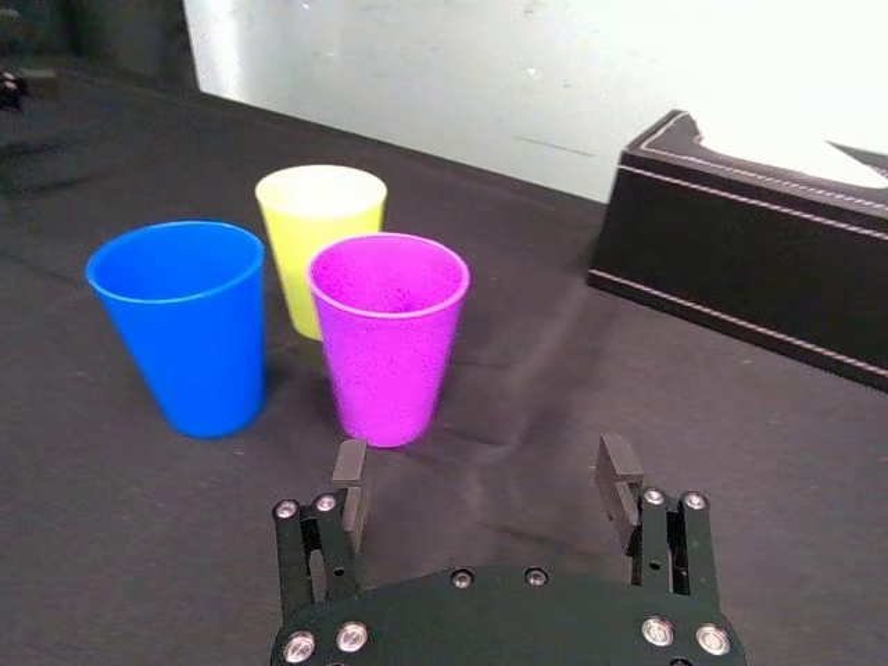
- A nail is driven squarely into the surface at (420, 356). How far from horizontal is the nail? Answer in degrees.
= 8
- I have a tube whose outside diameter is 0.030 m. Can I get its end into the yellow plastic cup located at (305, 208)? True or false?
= True
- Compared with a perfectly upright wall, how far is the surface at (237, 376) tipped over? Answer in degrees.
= 8
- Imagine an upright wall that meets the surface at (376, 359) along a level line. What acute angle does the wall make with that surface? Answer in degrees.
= 7
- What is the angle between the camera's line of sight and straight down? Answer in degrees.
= 53
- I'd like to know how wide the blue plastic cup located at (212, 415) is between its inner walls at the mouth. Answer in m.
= 0.062
